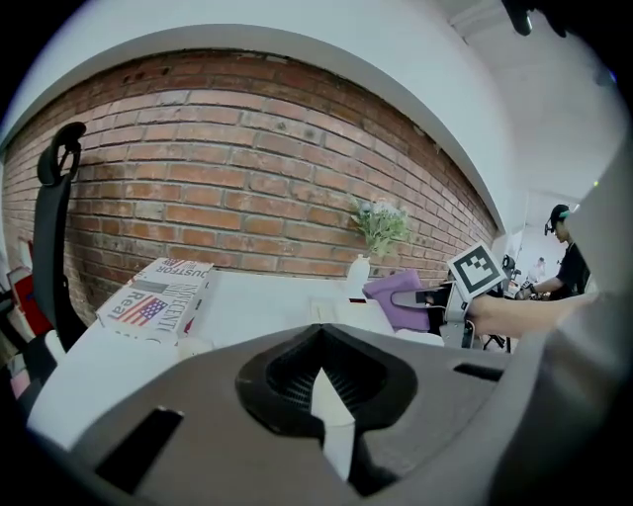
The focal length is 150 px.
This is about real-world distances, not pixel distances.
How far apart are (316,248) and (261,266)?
0.19 metres

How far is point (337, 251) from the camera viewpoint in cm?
52.6

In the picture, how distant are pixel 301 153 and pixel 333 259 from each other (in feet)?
1.19

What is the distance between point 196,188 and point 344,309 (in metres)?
0.48

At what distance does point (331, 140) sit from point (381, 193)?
257mm

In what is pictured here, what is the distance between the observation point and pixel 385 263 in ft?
2.05

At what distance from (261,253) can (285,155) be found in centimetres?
29.9

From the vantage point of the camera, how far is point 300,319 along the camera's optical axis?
1.003ft

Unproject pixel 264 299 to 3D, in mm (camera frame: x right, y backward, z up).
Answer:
(-129, -343, -117)

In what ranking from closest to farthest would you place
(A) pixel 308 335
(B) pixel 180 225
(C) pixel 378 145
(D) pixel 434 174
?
(A) pixel 308 335 < (B) pixel 180 225 < (C) pixel 378 145 < (D) pixel 434 174

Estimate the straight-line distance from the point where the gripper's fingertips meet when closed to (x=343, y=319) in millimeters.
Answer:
152

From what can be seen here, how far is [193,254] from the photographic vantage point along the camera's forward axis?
1.224ft

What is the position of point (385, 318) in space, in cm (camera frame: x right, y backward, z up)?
(13.2, -26.4, -13.1)

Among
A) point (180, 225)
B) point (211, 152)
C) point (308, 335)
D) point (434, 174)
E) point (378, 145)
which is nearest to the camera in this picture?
point (308, 335)

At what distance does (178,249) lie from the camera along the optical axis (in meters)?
0.35

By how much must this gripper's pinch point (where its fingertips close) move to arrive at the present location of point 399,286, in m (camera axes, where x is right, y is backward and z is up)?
(0.153, -0.160, -0.014)

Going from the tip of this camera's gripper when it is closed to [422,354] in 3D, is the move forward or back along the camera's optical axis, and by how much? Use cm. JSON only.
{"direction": "back", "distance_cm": 5.6}

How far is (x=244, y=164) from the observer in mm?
352

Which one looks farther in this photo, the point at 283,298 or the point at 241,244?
the point at 241,244

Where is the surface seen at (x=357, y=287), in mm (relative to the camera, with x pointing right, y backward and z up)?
(124, -451, -109)

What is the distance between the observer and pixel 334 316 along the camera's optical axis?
0.25 meters

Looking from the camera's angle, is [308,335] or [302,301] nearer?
[308,335]

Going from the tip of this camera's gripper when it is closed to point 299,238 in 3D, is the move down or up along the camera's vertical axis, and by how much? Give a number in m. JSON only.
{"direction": "up", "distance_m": 0.096}

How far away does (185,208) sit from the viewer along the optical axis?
1.085ft

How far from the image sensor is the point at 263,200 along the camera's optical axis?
39.9 centimetres

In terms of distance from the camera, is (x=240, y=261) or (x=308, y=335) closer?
(x=308, y=335)

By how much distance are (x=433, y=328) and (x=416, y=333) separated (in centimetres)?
12.3
